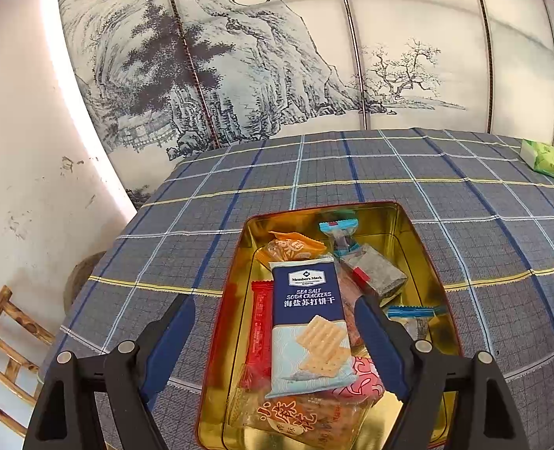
- What's the distance from my viewpoint to the point at (x=421, y=78)? Roughly is fine.
- around 55 cm
- The point at (x=105, y=206) and the point at (x=116, y=248): distance? Roughly is fine.
- around 67 cm
- Quick one: depth of the point at (x=212, y=400)? Roughly is fine.
- around 13 cm
- Compare the depth of the point at (x=113, y=337) and the point at (x=105, y=206); which is closer to the camera?
- the point at (x=113, y=337)
